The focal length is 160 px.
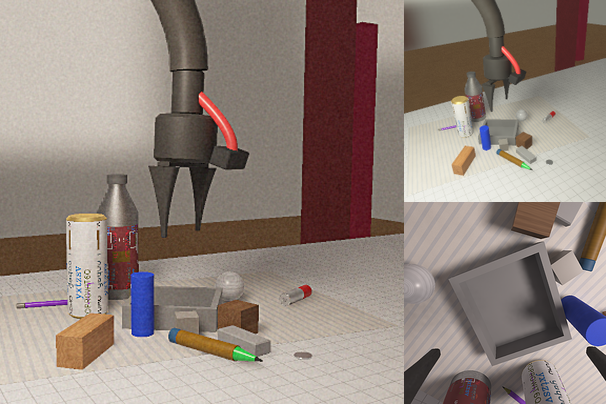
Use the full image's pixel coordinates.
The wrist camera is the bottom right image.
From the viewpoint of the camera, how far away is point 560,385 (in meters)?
0.195

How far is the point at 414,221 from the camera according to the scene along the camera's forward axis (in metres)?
0.178

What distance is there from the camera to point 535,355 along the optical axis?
23.5 cm

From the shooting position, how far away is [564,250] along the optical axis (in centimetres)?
19.0

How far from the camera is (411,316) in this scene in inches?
8.37

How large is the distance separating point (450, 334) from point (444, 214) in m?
0.145

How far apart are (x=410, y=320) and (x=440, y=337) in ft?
0.144

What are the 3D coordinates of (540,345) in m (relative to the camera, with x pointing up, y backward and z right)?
(-0.051, -0.196, 0.042)

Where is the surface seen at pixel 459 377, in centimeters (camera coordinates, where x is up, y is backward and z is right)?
(-10.6, -23.1, -6.5)

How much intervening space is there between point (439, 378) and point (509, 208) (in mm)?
248

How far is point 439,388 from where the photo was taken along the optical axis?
25.0cm

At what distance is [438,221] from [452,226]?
16mm

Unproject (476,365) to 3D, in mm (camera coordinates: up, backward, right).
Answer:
(-92, -239, -42)

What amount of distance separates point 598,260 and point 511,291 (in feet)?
0.366

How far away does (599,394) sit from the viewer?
260 millimetres

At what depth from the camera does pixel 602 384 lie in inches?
10.02

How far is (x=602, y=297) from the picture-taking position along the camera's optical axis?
209mm

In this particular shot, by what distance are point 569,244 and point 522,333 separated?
12.4cm
